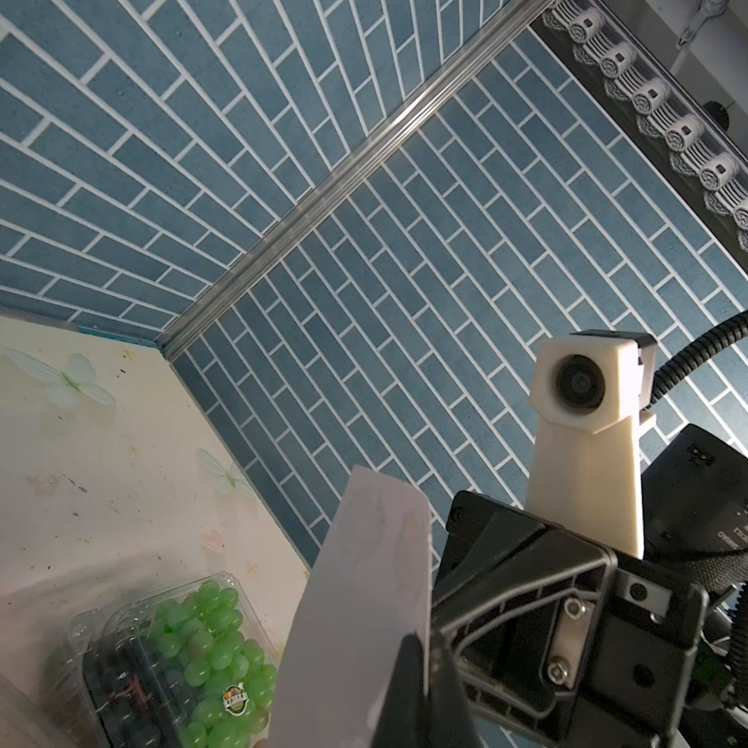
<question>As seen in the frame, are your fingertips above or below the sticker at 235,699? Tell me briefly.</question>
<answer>In the frame, the fingertips are above the sticker at 235,699.</answer>
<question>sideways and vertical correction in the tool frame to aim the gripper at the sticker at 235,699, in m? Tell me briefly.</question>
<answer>Move the gripper 0.144 m left and 0.248 m down.</answer>
